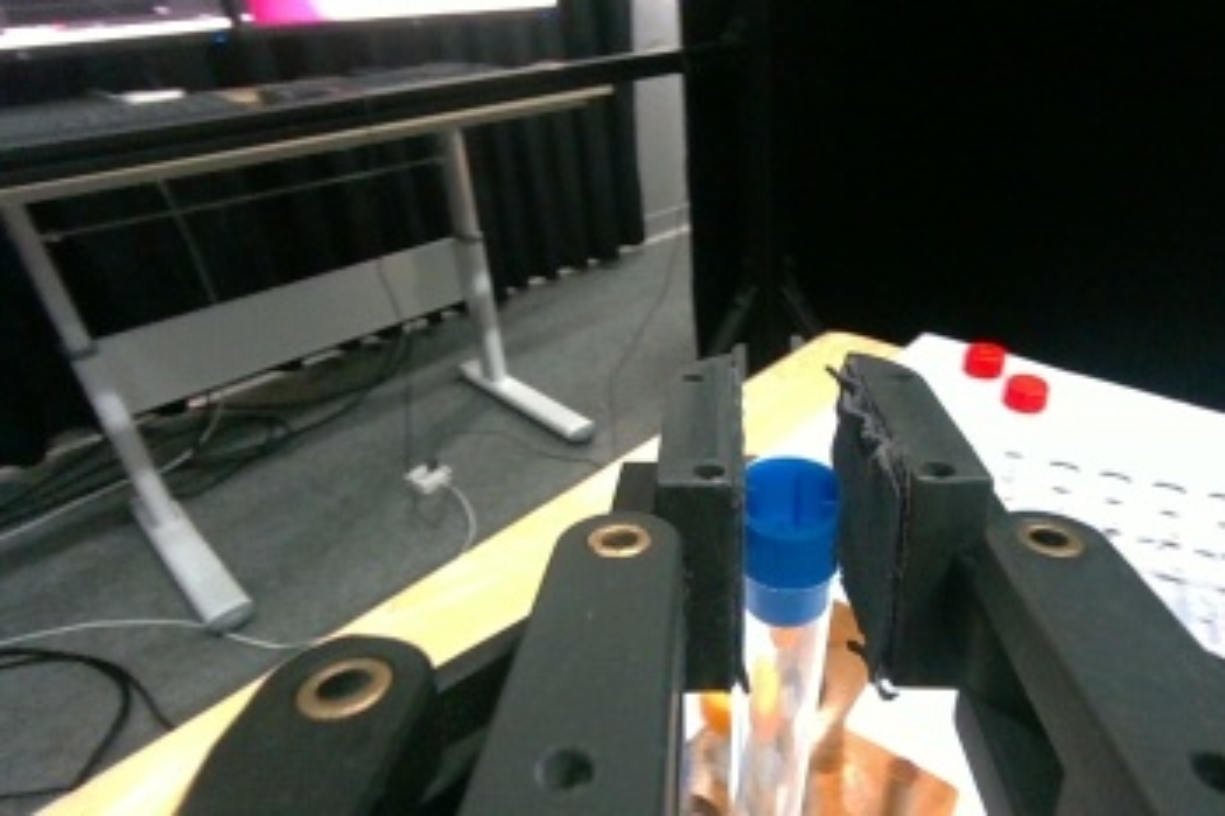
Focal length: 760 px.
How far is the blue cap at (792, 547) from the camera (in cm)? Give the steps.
Physical span: about 2.0 cm
Edge pixels: (792, 460), (792, 625)
Span in pixels = 625 - 460 = 165 px
Depth = focal length * physical span / span in pixels = 760 * 2.0 / 165 = 9.2 cm
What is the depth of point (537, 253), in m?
2.44
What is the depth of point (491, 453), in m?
1.68
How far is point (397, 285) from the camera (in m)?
1.69
